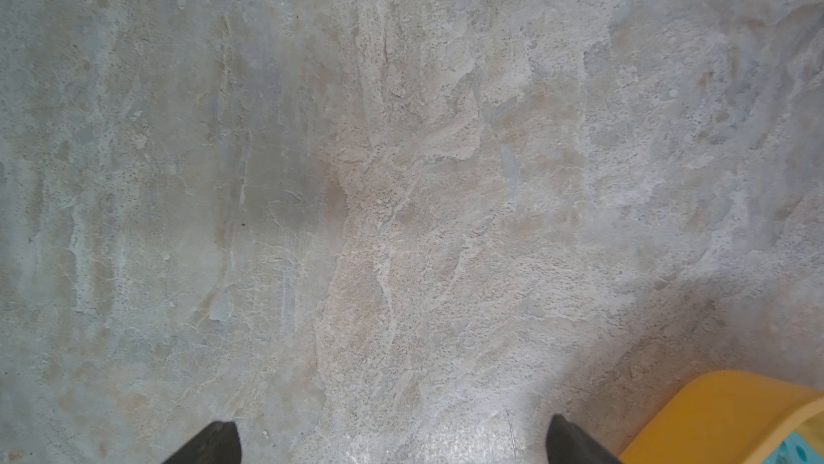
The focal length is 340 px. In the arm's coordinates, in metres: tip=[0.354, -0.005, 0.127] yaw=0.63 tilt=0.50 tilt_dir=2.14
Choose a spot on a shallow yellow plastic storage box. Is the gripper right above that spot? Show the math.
Shallow yellow plastic storage box: at (727, 419)
Spot straight below the gripper: (390, 332)
Offset right in the picture ≈ 0.166 m
Offset up in the picture ≈ -0.031 m
Picture right, in the arm's axes = (cos(yaw), sin(yaw)) = (cos(0.63), sin(0.63)) = (0.808, 0.589)
Picture up, in the arm's axes = (-sin(yaw), cos(yaw)) = (-0.589, 0.808)
Move = offset right × picture right + offset up × picture up = 0.166 × (0.808, 0.589) + (-0.031) × (-0.589, 0.808) = (0.152, 0.073) m
Target = tip + move = (0.354, -0.005) + (0.152, 0.073) = (0.506, 0.068) m
Distance to move = √(0.152² + 0.073²) = 0.169 m
Lined up (within 0.02 m)? 0.169 ≥ 0.02, so no
